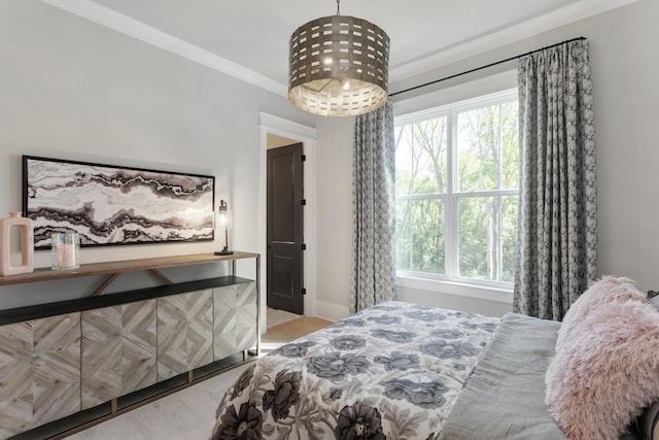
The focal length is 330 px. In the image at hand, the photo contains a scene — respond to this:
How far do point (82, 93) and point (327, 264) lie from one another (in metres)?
2.99

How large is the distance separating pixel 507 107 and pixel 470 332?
2155 millimetres

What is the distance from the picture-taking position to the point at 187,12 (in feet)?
8.37

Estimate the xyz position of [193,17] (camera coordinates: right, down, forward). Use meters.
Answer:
(-1.09, -1.61, 2.61)

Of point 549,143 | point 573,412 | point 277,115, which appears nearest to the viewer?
point 573,412

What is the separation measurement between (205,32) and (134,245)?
191cm

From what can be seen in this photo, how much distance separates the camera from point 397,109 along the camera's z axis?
3.58 metres

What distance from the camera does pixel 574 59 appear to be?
2475mm

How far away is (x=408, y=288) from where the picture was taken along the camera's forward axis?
3521 millimetres

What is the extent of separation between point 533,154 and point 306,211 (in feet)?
8.61

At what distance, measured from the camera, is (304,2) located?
2.43 metres

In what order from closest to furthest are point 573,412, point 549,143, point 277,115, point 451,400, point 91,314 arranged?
point 573,412
point 451,400
point 91,314
point 549,143
point 277,115

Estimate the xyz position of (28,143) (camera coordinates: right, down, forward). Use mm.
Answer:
(-2022, -512, 2197)

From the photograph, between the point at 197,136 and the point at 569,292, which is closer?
the point at 569,292

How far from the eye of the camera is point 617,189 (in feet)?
7.85

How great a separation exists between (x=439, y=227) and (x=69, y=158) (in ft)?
10.6

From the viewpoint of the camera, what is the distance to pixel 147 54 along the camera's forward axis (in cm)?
279

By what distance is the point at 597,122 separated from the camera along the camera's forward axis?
8.09 ft

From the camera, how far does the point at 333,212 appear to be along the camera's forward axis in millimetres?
4184

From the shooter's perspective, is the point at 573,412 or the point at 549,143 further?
the point at 549,143

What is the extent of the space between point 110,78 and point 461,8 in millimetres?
2784

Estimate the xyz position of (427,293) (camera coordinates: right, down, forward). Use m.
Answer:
(1.02, 0.76, 3.38)

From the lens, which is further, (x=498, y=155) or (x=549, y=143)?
(x=498, y=155)
